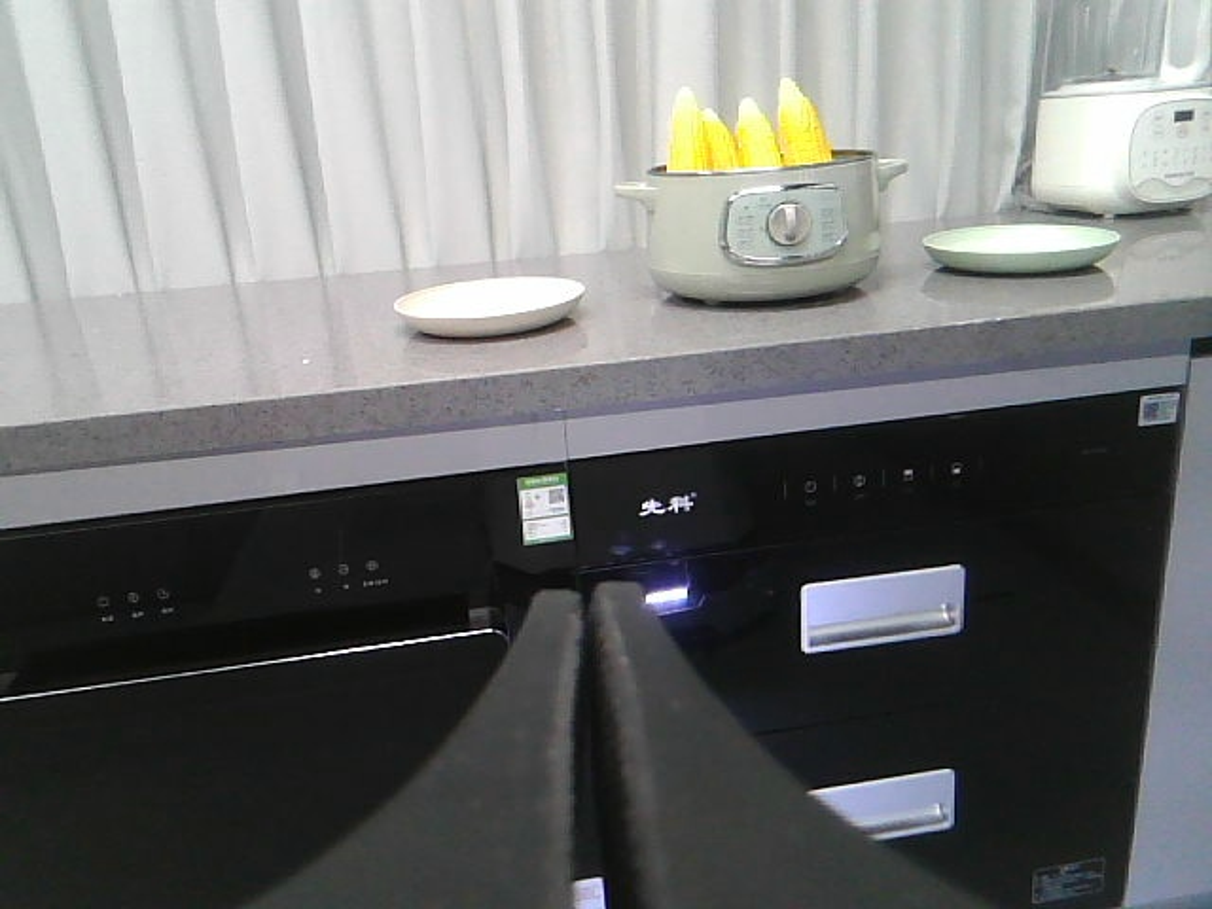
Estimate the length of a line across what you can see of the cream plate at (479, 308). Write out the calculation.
Actual size ≈ 17.4 cm
Endpoints: (403, 315), (578, 299)
Size in pixels = √((578 - 403)² + (315 - 299)²) = 176 px
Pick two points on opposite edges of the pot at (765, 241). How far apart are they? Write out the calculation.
Actual size ≈ 12.8 cm
Endpoints: (759, 169), (771, 299)
Size in pixels = √((771 - 759)² + (299 - 169)²) = 131 px
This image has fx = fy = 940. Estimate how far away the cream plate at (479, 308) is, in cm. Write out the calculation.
Distance from the camera = focal length · actual size / size in pixels = 940 · 17.4 / 176 = 92.9 cm
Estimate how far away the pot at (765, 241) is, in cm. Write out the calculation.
Distance from the camera = focal length · actual size / size in pixels = 940 · 12.8 / 131 = 91.8 cm
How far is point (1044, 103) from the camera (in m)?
1.305
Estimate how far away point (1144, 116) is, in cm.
119.1
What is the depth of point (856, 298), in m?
0.963
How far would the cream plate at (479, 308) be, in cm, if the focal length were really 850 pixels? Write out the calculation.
Distance from the camera = focal length · actual size / size in pixels = 850 · 17.4 / 176 = 84.0 cm
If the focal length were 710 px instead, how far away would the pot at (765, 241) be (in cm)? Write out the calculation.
Distance from the camera = focal length · actual size / size in pixels = 710 · 12.8 / 131 = 69.4 cm
